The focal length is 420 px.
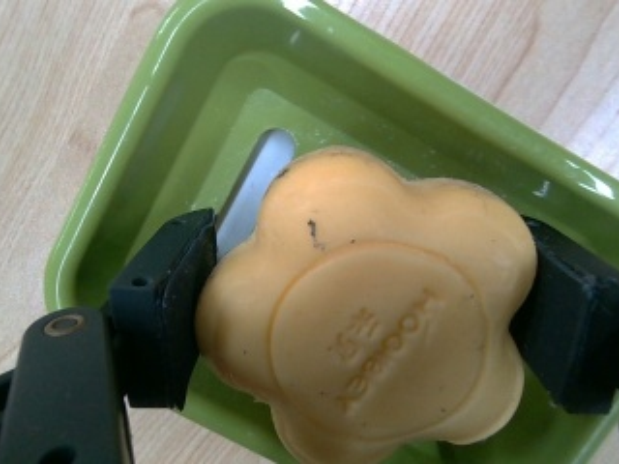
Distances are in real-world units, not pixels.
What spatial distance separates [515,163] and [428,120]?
0.81 inches

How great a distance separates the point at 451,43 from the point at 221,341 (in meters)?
0.10

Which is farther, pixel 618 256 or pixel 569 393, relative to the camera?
pixel 618 256

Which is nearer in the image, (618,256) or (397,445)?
(397,445)

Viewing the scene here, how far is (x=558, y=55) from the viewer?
116mm

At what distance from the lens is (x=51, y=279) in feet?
0.29

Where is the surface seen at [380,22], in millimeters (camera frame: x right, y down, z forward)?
(19, -58, 115)

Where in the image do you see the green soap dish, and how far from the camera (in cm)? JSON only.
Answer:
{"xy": [140, 136], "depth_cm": 8.7}

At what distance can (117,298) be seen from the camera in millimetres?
64

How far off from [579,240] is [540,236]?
20 millimetres

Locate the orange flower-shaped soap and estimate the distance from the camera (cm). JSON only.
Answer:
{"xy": [370, 310], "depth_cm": 6.2}

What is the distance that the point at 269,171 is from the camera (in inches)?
4.44

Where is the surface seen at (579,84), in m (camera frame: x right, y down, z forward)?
(0.076, -0.042, 0.118)

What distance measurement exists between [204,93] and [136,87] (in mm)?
18

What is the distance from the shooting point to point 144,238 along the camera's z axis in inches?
4.26

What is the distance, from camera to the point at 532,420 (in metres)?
0.11

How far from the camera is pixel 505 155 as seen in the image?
0.09 m

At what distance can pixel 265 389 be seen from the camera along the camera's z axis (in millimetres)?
68

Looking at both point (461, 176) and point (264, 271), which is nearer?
point (264, 271)
